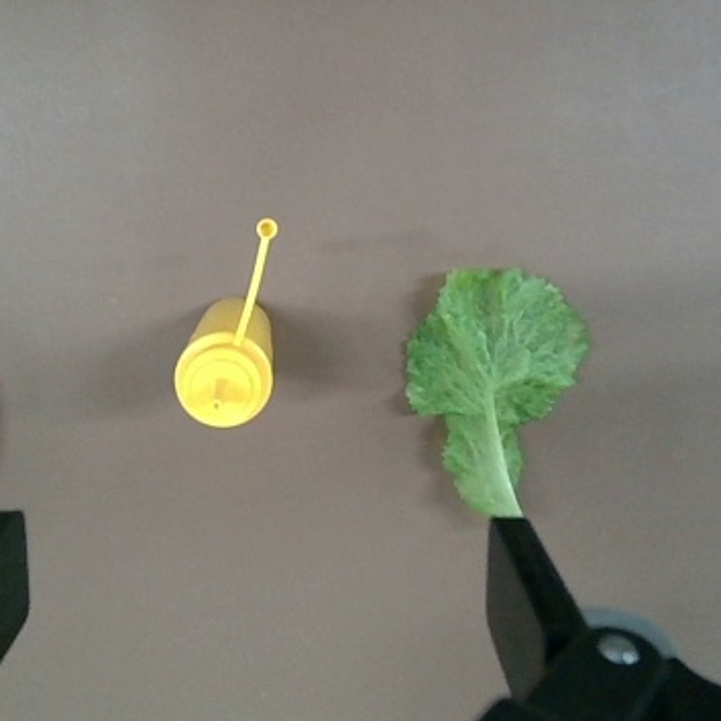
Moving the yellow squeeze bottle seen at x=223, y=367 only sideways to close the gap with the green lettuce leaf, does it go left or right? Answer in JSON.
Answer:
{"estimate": "right"}
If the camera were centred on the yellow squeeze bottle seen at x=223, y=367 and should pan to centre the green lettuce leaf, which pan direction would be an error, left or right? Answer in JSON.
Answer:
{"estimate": "left"}
